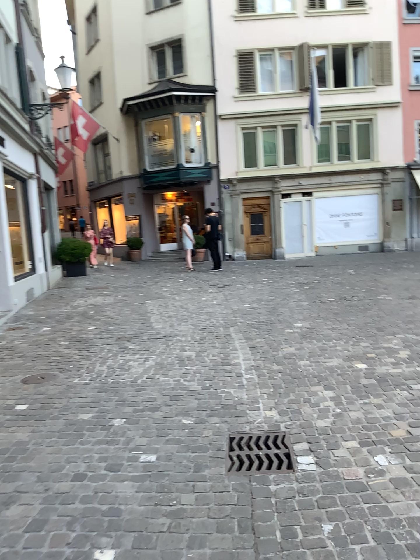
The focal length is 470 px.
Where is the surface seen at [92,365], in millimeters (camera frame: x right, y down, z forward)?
(-1137, 888, 4527)

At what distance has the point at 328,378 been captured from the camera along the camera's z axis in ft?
12.6

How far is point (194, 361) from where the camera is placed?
15.1 ft

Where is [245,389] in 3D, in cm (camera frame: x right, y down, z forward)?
(29, 94, 379)

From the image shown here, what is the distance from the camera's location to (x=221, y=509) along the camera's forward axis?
7.19 ft

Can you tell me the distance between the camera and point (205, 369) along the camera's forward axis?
14.2 feet

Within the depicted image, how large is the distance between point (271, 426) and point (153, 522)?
1.18 m

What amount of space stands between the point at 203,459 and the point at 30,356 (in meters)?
2.86

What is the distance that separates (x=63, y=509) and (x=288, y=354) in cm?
284

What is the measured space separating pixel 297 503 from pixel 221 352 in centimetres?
269

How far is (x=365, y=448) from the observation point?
8.69 ft

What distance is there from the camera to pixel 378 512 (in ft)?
6.84

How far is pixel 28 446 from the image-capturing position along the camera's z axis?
2.90 m

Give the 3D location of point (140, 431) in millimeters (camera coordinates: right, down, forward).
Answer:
(-456, 1036, 3076)

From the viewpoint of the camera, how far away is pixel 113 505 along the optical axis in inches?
88.8

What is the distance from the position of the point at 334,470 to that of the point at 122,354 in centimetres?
288

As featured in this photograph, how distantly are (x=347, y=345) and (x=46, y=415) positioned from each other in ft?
9.65

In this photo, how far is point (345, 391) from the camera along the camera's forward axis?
11.5 ft
